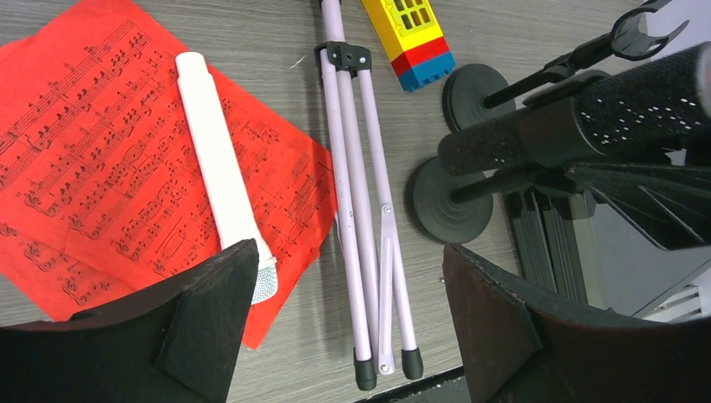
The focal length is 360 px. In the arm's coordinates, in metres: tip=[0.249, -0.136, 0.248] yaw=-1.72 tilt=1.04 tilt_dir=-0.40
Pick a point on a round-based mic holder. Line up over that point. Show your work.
Round-based mic holder: at (474, 81)
Where the gripper would land: (258, 246)
Error right in the image ~ 0.261 m
Error up in the image ~ 0.211 m
Image right, in the arm's axes = (cos(yaw), sin(yaw)) = (cos(-1.72), sin(-1.72)) = (-0.149, -0.989)
Image up, in the arm's axes = (-sin(yaw), cos(yaw)) = (0.989, -0.149)
Move = error right * image right + error up * image up = 0.261 * (-0.149, -0.989) + 0.211 * (0.989, -0.149) = (0.170, -0.290) m
Goal = tip + move = (0.249, -0.136) + (0.170, -0.290) = (0.419, -0.426) m
Length of the move = sqrt(0.170**2 + (-0.290)**2) = 0.336 m
Lined up before moving (within 0.02 m)? 0.336 >= 0.02, so no
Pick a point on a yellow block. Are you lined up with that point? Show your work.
Yellow block: at (403, 18)
Where the gripper would land: (258, 246)
Error right in the image ~ 0.145 m
Error up in the image ~ 0.256 m
Image right, in the arm's axes = (cos(yaw), sin(yaw)) = (cos(-1.72), sin(-1.72)) = (-0.149, -0.989)
Image up, in the arm's axes = (-sin(yaw), cos(yaw)) = (0.989, -0.149)
Move = error right * image right + error up * image up = 0.145 * (-0.149, -0.989) + 0.256 * (0.989, -0.149) = (0.232, -0.182) m
Goal = tip + move = (0.249, -0.136) + (0.232, -0.182) = (0.481, -0.318) m
Length of the move = sqrt(0.232**2 + (-0.182)**2) = 0.295 m
Lined up (within 0.02 m)? 0.295 >= 0.02, so no
